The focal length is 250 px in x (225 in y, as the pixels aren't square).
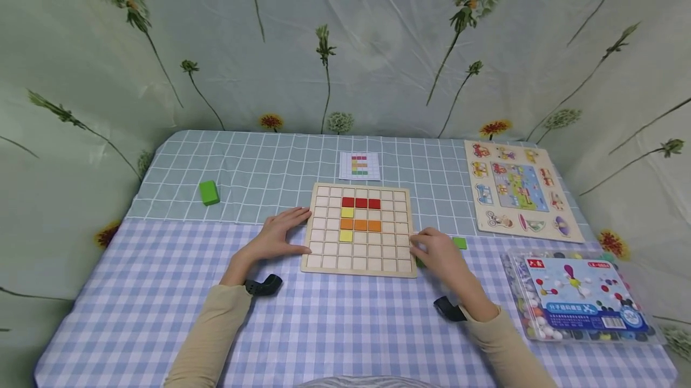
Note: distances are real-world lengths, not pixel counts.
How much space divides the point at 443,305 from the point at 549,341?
0.186 meters

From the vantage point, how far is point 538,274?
17.89 inches

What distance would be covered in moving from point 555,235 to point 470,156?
0.884 feet

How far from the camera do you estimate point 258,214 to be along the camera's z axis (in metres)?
0.542

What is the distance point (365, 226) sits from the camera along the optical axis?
53.5cm

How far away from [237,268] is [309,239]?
144 millimetres

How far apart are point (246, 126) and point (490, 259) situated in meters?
0.705

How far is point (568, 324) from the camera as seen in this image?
41.2 centimetres

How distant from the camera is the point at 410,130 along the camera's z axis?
727 mm

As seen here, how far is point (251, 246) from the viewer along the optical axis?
17.60 inches

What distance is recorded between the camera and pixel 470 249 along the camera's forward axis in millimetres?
523

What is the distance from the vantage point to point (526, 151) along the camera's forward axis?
26.51 inches

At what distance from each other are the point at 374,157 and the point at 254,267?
391 mm

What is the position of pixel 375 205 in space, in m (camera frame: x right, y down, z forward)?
(0.058, 0.028, 0.563)

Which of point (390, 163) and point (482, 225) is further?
point (390, 163)

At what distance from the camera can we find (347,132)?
28.40 inches

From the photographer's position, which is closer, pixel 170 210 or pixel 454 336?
pixel 454 336

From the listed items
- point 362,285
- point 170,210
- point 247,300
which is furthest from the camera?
point 170,210

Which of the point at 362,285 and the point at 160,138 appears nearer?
the point at 362,285

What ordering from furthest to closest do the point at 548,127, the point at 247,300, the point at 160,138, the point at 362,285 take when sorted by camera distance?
the point at 548,127
the point at 160,138
the point at 362,285
the point at 247,300

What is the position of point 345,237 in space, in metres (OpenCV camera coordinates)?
(-0.007, 0.098, 0.515)

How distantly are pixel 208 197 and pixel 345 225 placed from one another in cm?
30.5

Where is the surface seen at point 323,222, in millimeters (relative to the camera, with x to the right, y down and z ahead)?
(-54, 67, 535)
